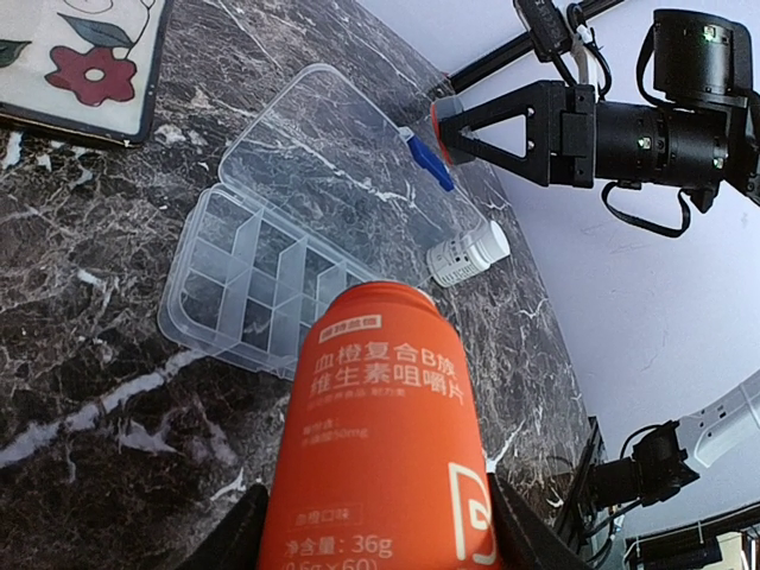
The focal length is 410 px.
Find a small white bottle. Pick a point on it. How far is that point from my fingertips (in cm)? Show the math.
Where the fingertips would meet: pixel (379, 502), depth ≈ 9.2 cm
Small white bottle: pixel (467, 255), depth ≈ 29.0 cm
Ahead = object depth - fingertip depth = 29.0 - 9.2 = 19.8 cm
Right of the fingertips ≈ 6.8 cm
Down from the fingertips ≈ -7.6 cm
Straight-line distance = √(ahead² + right² + down²) = √(19.8² + 6.8² + (-7.6)²) = 22.3 cm
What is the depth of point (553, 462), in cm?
38.5
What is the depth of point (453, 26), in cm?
63.7
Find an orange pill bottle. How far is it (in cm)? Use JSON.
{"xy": [380, 439], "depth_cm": 7.5}
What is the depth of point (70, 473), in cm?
8.6
